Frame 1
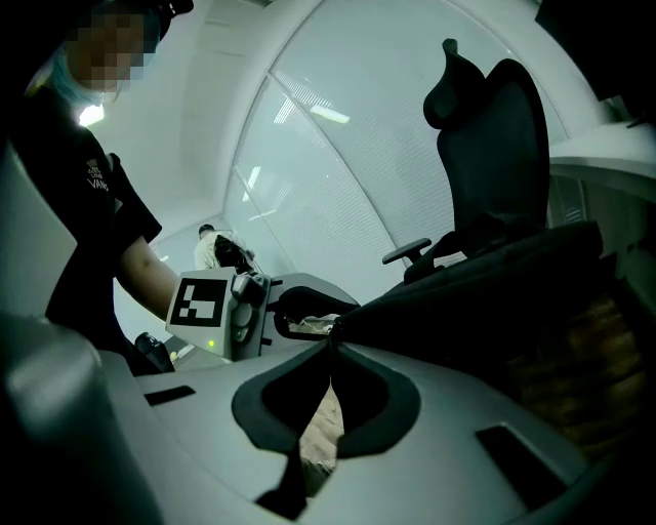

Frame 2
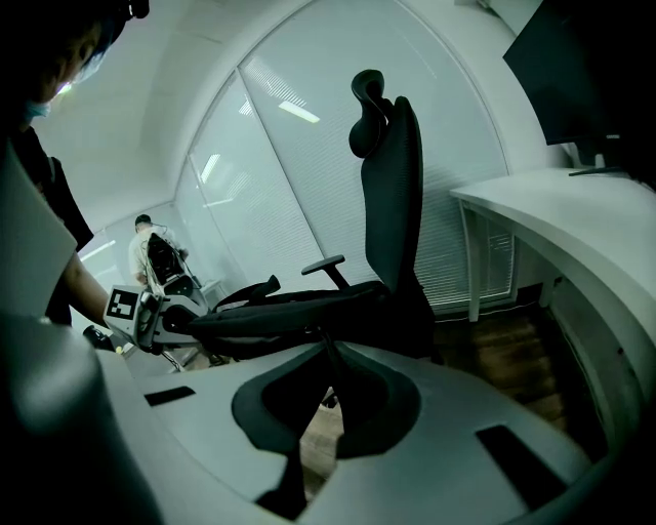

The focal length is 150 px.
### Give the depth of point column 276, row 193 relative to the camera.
1.045 metres

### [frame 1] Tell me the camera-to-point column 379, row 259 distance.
1.099 metres

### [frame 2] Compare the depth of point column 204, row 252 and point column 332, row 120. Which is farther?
Point column 204, row 252

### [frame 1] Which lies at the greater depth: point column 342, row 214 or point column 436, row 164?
Point column 342, row 214

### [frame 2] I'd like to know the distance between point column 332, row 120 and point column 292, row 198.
0.551 metres

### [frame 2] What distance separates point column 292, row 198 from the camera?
1.016 metres

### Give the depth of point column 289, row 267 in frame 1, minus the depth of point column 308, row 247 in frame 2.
0.669 metres

